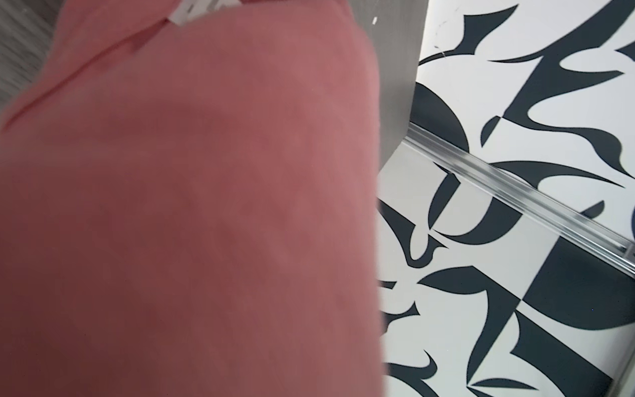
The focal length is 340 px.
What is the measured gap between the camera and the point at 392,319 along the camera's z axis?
2.183 ft

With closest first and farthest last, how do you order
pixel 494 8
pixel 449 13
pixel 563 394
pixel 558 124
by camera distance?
pixel 494 8
pixel 449 13
pixel 558 124
pixel 563 394

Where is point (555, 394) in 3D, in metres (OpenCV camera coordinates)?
(0.349, 0.269, 0.613)

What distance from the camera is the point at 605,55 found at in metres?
0.389

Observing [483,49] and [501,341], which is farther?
[501,341]

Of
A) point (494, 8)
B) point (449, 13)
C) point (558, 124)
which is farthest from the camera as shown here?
point (558, 124)

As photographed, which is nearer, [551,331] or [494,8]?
[494,8]

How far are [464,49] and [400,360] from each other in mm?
483

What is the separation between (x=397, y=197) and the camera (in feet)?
2.353

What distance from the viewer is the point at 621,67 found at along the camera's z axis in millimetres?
393

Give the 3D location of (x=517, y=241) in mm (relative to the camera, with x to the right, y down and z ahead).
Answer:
(346, 65, 675)

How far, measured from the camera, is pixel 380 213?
28.07 inches

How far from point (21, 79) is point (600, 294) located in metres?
0.788

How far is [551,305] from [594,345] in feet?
0.219

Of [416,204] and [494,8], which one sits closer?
[494,8]

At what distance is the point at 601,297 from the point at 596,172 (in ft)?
0.689

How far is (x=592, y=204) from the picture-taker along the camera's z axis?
61.2 cm

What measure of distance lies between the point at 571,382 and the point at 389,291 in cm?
27.2

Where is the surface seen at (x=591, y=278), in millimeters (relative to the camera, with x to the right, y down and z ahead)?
(437, 115, 647)

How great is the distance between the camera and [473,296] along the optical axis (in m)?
0.661

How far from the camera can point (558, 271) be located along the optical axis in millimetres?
655

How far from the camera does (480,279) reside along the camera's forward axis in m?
0.666

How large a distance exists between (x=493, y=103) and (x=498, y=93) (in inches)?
0.96
